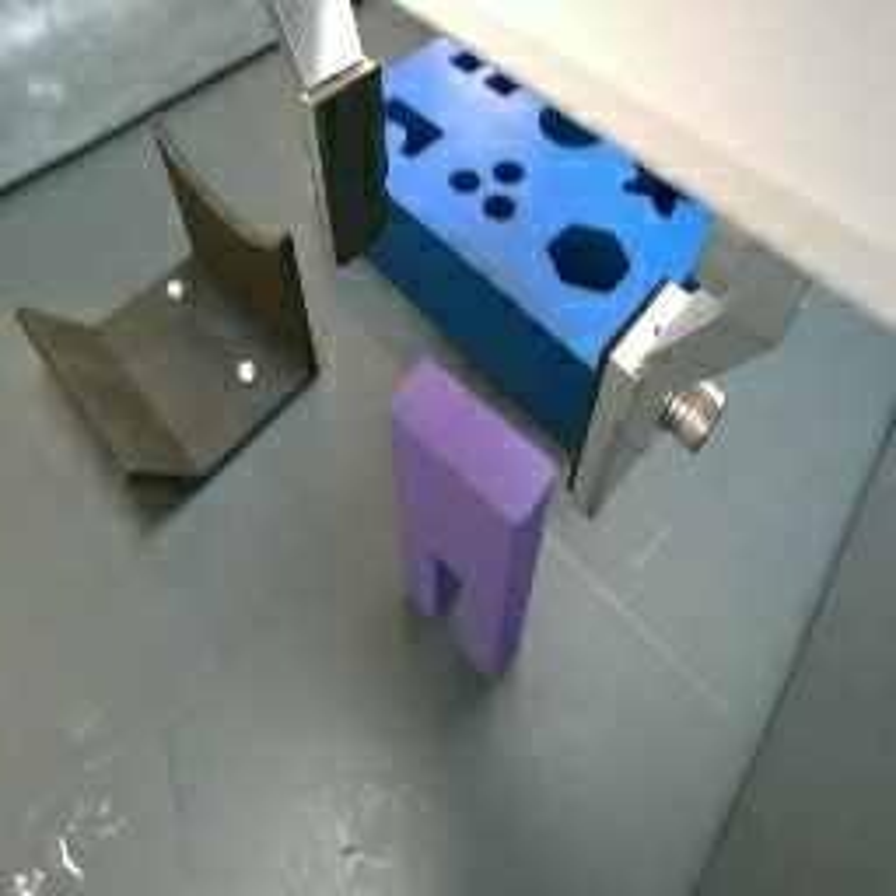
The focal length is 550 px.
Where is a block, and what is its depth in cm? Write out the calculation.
Position in the image: (463, 526)
Endpoints: (467, 390), (491, 679)
Size in the image = √((491 - 467)² + (679 - 390)²) = 290 px
Physical size ≈ 10.2 cm
Distance = focal length · physical size / size in the image = 550 · 10.2 / 290 = 19.3 cm
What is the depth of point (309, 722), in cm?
22.6
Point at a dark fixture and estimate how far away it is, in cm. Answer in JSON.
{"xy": [176, 334], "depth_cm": 32.0}
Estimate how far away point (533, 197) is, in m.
0.305
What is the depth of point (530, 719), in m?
0.226
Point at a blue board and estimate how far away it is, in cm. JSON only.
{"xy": [526, 229], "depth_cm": 29.2}
